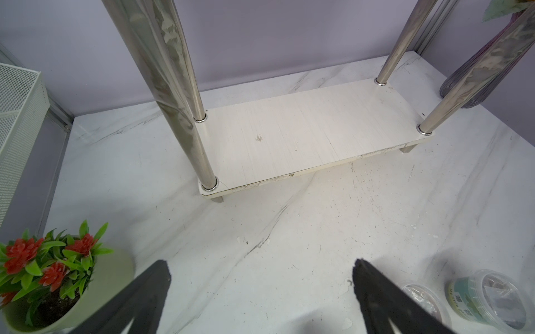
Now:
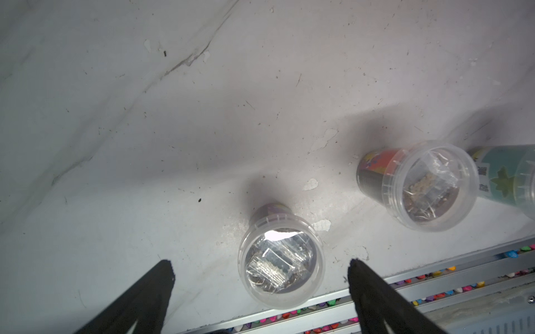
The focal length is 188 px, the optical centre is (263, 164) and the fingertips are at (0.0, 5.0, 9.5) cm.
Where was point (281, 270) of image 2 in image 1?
out of view
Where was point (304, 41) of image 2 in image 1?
[318, 228]
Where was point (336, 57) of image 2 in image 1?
[337, 234]
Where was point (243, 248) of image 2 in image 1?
out of view
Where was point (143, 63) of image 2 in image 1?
[235, 249]
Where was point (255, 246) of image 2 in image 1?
out of view
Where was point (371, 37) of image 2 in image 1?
[352, 221]
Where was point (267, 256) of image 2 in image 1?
out of view
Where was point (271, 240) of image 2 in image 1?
out of view
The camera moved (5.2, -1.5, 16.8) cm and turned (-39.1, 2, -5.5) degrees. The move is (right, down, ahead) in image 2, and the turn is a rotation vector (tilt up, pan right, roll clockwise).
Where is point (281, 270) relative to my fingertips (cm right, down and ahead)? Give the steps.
In image 1: out of view, so can't triangulate
Depth by eye ≈ 15.2 cm
Right of the camera ≈ 1.5 cm
Down from the camera ≈ 8.0 cm
Offset = (right, down, depth) - fingertips = (1.5, 8.0, 15.2) - (0.0, 5.0, 9.5) = (1.5, 3.0, 5.7) cm
Would the fingertips close on that exact spot? no
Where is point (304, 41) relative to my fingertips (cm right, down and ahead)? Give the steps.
In image 1: (318, 228)
Lens distortion: small, but non-square pixels can throw off triangulation
Depth by eye ≈ 18.9 cm
Right of the camera ≈ 4.2 cm
Down from the camera ≈ -11.6 cm
Offset = (right, down, depth) - fingertips = (4.2, -11.6, 18.9) - (0.0, 5.0, 9.5) = (4.2, -16.6, 9.4) cm
Would the fingertips close on that exact spot? no
